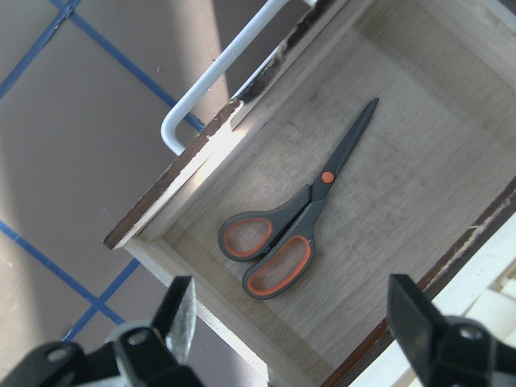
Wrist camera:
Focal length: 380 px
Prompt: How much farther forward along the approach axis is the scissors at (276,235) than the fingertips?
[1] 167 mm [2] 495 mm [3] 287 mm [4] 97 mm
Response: 1

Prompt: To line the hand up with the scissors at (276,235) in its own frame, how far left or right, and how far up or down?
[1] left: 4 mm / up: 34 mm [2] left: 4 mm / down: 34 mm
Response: 2

